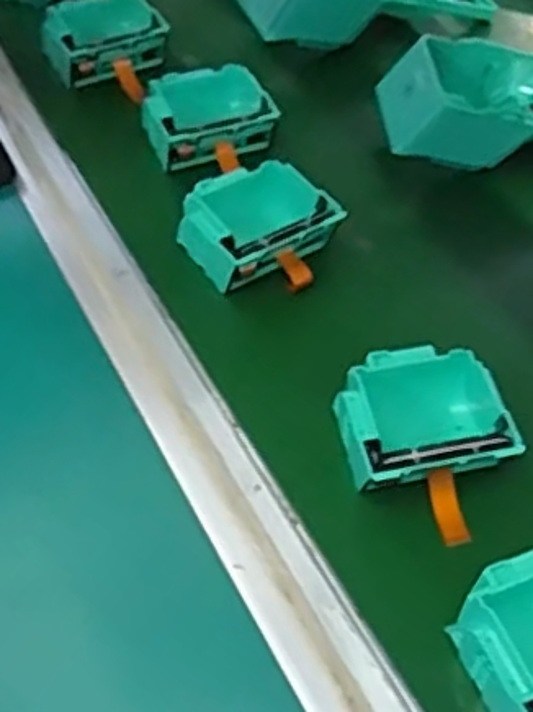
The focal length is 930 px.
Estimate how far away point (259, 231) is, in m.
0.525
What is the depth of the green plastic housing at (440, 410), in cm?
45.3
